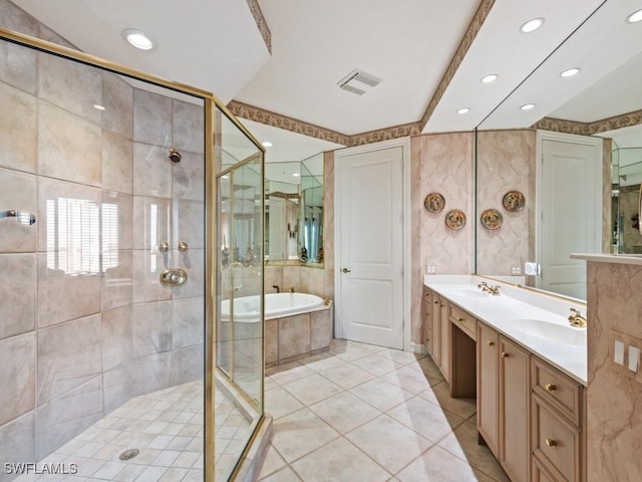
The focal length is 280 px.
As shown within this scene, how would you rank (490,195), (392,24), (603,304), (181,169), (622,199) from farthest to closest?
(490,195), (181,169), (392,24), (622,199), (603,304)

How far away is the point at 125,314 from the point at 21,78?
1502 mm

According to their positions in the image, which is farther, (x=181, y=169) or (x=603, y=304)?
(x=181, y=169)

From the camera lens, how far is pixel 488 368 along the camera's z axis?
5.47 feet

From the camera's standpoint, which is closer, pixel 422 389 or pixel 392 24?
pixel 392 24

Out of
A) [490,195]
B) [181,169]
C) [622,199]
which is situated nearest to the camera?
[622,199]

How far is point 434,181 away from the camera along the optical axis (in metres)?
3.15

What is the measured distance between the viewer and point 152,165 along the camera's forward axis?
2.15 metres

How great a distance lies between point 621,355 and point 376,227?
2.63m

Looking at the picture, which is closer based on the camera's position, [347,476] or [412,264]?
[347,476]

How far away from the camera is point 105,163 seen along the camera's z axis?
189 centimetres

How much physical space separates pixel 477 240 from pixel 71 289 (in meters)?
3.46

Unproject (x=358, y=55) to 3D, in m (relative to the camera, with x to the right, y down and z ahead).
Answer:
(0.28, -1.36, 2.02)

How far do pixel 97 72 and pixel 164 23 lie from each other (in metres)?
0.64

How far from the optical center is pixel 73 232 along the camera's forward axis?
1.67 m

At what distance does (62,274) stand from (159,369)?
3.27ft

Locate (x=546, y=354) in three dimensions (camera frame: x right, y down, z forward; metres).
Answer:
(0.94, 0.48, 1.16)

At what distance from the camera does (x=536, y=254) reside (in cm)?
211

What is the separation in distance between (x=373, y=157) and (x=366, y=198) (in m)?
0.51

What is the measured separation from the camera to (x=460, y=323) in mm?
2113

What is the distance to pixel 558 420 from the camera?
1.08 m

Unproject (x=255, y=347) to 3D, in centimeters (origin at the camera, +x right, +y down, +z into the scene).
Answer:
(-52, 84, 216)

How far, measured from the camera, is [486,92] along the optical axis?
2246mm
